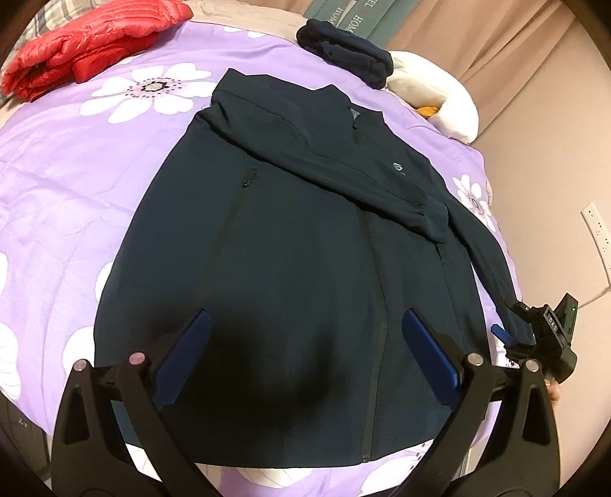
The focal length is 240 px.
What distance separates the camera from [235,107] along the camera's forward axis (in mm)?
293

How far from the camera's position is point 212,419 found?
0.406 ft

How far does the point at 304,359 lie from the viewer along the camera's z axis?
0.584 feet

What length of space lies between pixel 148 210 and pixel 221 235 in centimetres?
7.8

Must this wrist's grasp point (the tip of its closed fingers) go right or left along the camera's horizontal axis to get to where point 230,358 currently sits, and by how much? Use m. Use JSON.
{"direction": "left", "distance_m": 0.056}

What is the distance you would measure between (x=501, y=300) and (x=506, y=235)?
0.844 meters

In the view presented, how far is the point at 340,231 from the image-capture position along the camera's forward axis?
0.277 meters

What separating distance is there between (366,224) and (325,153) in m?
0.130

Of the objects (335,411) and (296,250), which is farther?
(296,250)

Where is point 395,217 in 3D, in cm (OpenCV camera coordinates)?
(13.5, -3.8, 33.2)

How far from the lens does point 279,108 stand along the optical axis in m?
0.325

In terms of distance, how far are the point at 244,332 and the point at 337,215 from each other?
0.182 meters

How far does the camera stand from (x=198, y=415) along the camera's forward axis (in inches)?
4.77

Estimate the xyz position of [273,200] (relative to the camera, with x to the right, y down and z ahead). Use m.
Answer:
(-0.035, -0.048, 0.260)

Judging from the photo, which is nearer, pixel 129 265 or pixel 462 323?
pixel 129 265

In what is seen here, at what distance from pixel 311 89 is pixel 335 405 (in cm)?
63.6

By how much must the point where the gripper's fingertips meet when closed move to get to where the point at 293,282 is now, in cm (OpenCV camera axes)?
(-1.1, 0.1, 8.4)

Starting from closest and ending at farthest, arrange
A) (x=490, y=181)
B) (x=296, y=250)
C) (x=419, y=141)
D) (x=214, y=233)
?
1. (x=214, y=233)
2. (x=296, y=250)
3. (x=419, y=141)
4. (x=490, y=181)

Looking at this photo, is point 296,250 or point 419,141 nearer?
point 296,250

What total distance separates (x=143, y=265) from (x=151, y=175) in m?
0.114

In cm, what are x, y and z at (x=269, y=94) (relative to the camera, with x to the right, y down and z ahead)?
(-6.0, -25.0, 33.6)

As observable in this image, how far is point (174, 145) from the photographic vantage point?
9.77 inches

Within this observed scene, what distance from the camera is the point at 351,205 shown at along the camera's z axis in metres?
0.314

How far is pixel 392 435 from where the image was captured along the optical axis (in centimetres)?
16.8

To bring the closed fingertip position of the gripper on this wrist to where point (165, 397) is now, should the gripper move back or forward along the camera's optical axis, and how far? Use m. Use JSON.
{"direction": "back", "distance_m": 0.072}

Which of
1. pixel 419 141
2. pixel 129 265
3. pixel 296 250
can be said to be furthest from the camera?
pixel 419 141

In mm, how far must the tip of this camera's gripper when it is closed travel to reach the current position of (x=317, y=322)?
80
